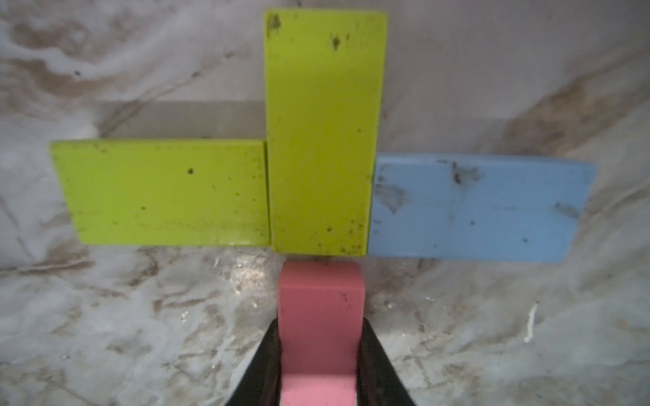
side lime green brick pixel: (165, 193)
